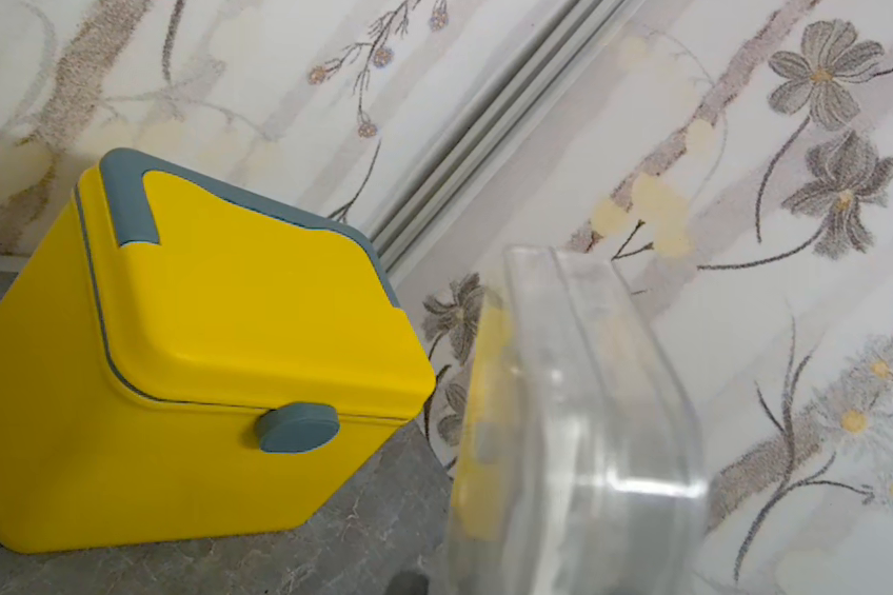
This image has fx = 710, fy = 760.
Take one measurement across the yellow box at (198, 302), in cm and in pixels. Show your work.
Actual span ≈ 20.8 cm
Edge pixels: (186, 169), (219, 535)
Span in pixels = √((219 - 186)² + (535 - 169)²) = 367 px
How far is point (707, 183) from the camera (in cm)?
68.5
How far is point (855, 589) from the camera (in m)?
0.583
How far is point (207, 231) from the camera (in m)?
0.393
